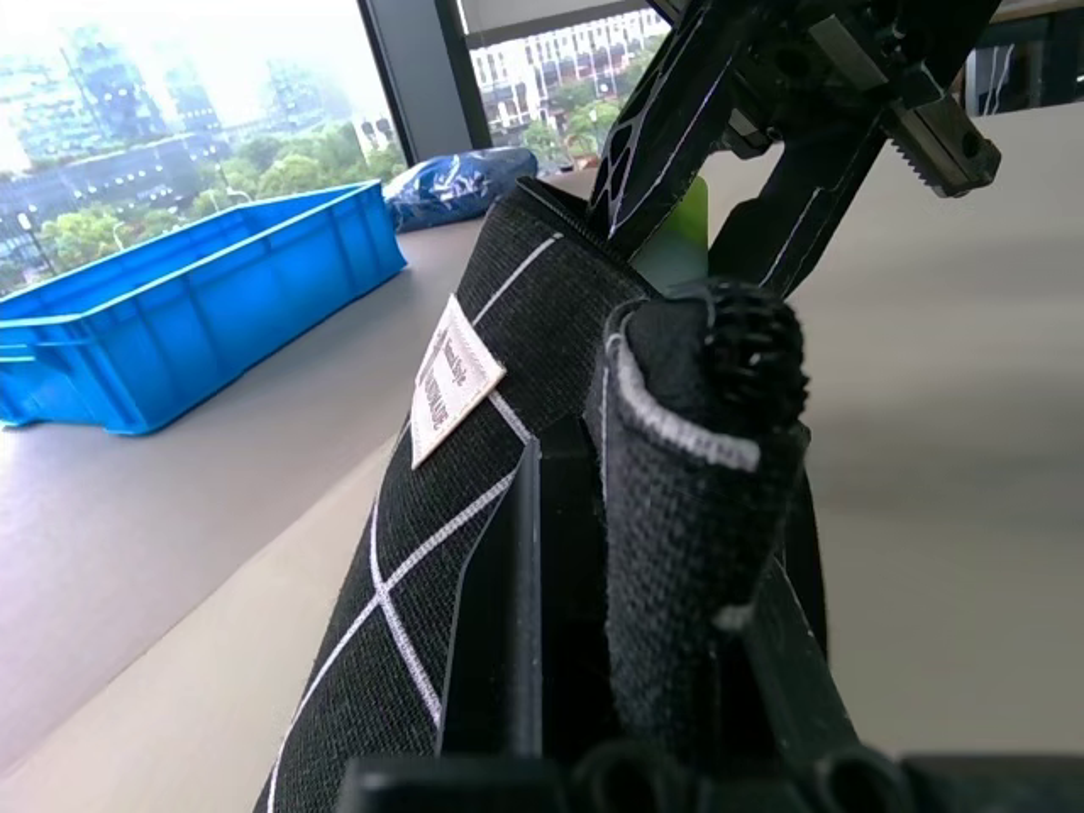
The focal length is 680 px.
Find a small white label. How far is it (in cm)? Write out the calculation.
Location: (454, 378)
Opposite edges: (420, 463), (477, 336)
Apparent size = √((477 − 420)² + (463 − 336)²) = 139 px
Actual size ≈ 2.8 cm
Distance from the camera = focal length × actual size ÷ apparent size = 680 × 2.8 ÷ 139 = 13.7 cm
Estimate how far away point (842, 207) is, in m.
0.153
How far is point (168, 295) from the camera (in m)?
0.435
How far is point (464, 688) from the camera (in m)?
0.065
